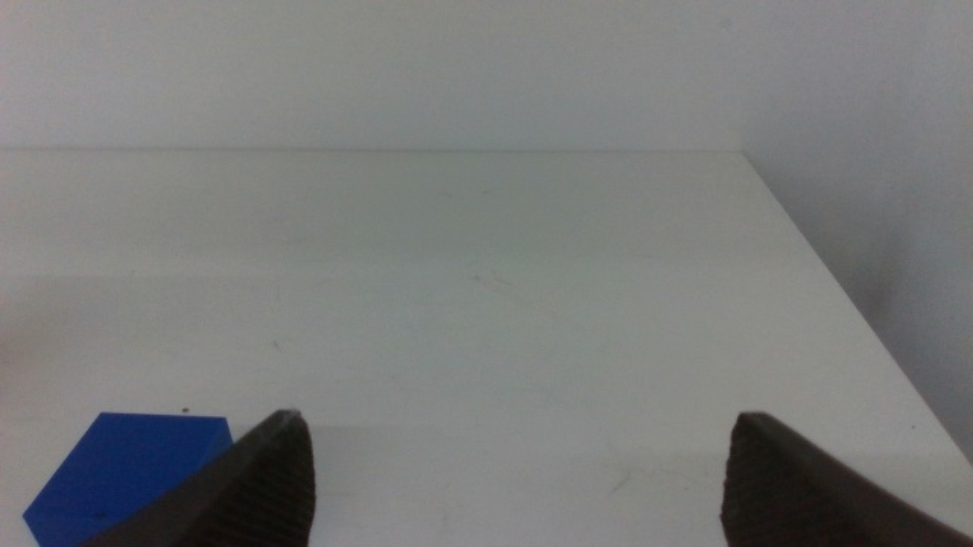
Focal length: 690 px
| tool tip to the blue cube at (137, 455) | 18 cm. |
